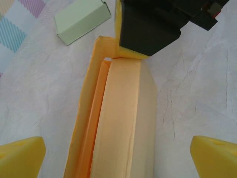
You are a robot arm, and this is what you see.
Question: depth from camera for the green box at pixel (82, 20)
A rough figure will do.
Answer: 15 inches.

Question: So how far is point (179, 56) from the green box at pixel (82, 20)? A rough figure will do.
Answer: 10 inches.

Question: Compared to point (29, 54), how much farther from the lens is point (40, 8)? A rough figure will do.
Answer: 5 inches.

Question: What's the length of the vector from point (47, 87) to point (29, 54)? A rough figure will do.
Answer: 8 inches.

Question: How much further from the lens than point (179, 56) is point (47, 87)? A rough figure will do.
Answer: 4 inches.

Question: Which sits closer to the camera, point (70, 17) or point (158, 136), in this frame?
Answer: Point (158, 136).

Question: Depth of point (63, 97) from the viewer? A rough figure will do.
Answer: 13 inches.

